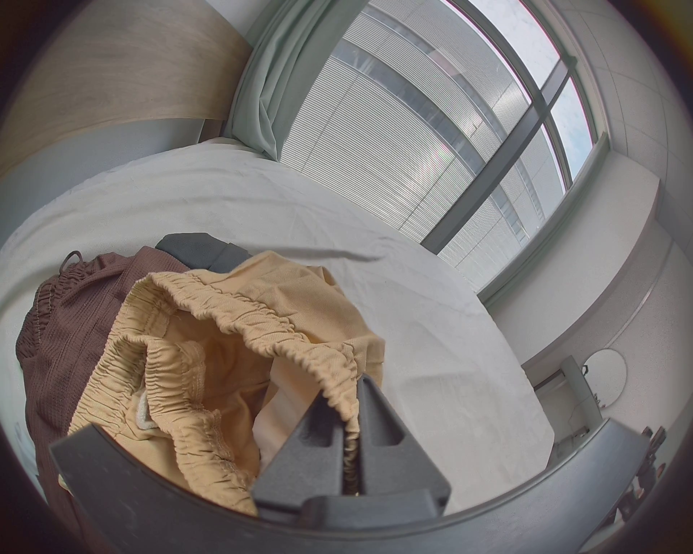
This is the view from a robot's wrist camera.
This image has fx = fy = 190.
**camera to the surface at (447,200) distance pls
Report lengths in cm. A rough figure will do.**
The camera is 123 centimetres from the surface at (447,200).

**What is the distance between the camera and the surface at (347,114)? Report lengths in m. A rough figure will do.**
0.79 metres, roughly.

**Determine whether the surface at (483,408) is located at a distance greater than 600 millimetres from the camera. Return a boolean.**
false

